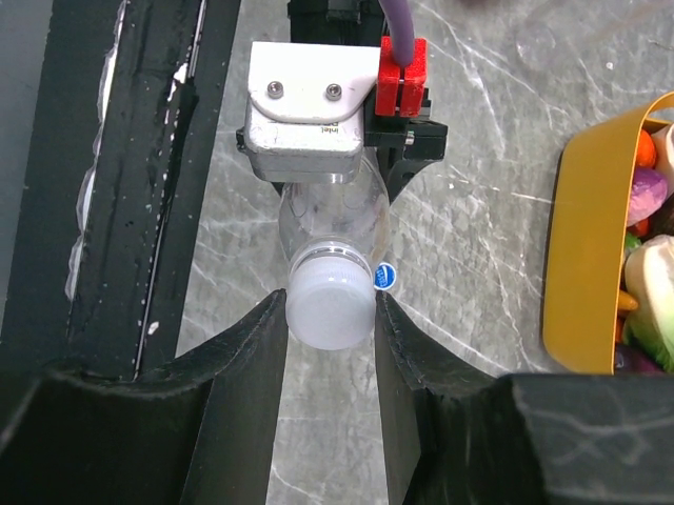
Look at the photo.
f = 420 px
Prompt: Considering only the black rail at (138,179) and the bottle at (332,216), is the bottle at (332,216) in the foreground or the background?
Response: The foreground

Prompt: Reading the image from its top edge downward, does the black rail at (138,179) come before the blue cap at (384,276)?
Response: Yes

Prompt: A hand sweeping in sideways from the right side of the frame would come level with which one first, the whitish cap at (329,305) or the black rail at (138,179)?
Response: The whitish cap

Prompt: Looking from the bottom of the picture upward, is the whitish cap at (329,305) seen later than the bottle at (332,216)?
Response: No

Prompt: If the black rail at (138,179) were knocked straight sideways toward the farther of the photo's left and right edges, which edge would it head for, left or right?
Response: Right

Prompt: If the blue cap at (384,276) and the whitish cap at (329,305) swapped places, would the blue cap at (384,276) end up closer to the camera than it is now?
Response: Yes

